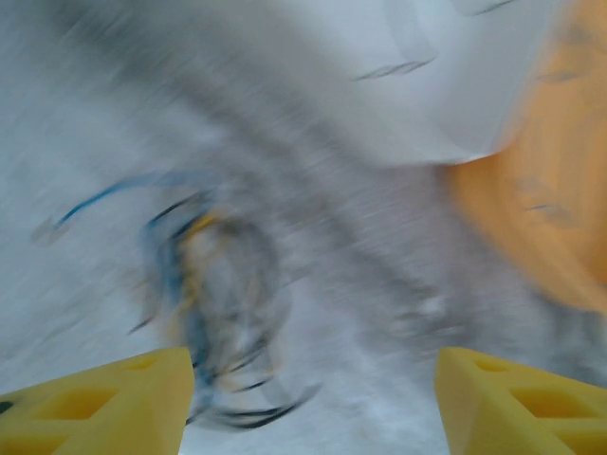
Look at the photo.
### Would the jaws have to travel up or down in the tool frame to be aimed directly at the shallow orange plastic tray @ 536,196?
down

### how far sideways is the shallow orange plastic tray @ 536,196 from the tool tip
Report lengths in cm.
right 22.0

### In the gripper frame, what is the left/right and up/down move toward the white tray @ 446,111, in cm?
right 10.1 and up 3.0

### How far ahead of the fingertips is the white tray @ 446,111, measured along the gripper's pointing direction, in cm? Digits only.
22.5

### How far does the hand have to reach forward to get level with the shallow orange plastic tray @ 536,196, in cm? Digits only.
27.4

